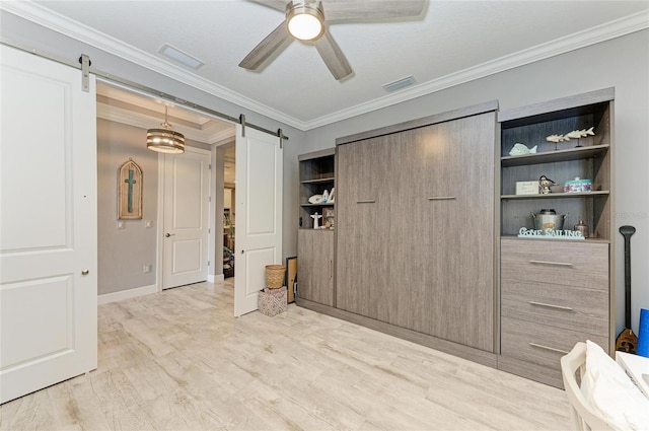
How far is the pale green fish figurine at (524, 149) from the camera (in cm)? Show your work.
Endpoints: (509, 152), (537, 149)
Real size ≈ 24.1 cm
Size in the image = √((537 − 509)² + (152 − 149)²) = 28 px
Focal length ≈ 260 px
Distance = focal length × real size ÷ size in the image = 260 × 24.1 ÷ 28 = 223.8 cm
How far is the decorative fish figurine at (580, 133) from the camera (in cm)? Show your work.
Endpoints: (565, 136), (593, 131)
Real size ≈ 22.8 cm
Size in the image = √((593 − 565)² + (136 − 131)²) = 28 px
Distance = focal length × real size ÷ size in the image = 260 × 22.8 ÷ 28 = 211.7 cm
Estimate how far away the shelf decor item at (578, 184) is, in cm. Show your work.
Endpoints: (564, 185), (592, 185)
Real size ≈ 21.6 cm
Size in the image = 592 − 564 = 28 px
Distance = focal length × real size ÷ size in the image = 260 × 21.6 ÷ 28 = 200.6 cm
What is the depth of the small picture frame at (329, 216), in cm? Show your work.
Endpoints: (329, 206), (329, 229)
Real size ≈ 33.5 cm
Size in the image = 229 − 206 = 23 px
Distance = focal length × real size ÷ size in the image = 260 × 33.5 ÷ 23 = 378.7 cm
